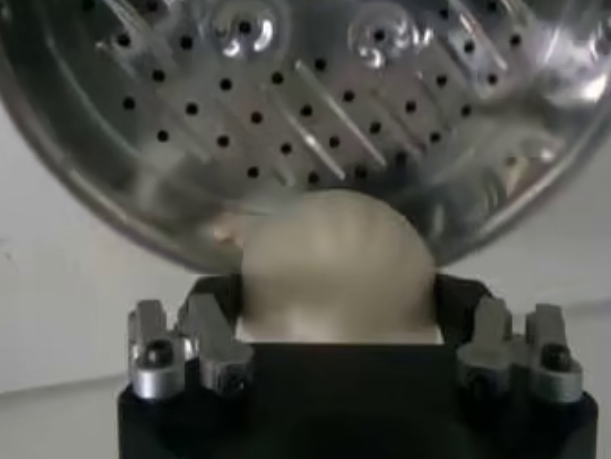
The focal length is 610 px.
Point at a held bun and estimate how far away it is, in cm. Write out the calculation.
Pixel: (330, 264)
Edges: (242, 266), (434, 266)
Span in the image = 434 - 242 = 192 px
Physical span: about 7.4 cm
Distance = focal length * physical span / span in the image = 610 * 7.4 / 192 = 23.5 cm
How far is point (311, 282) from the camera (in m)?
0.23
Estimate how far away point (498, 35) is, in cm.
33.3
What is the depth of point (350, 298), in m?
0.23
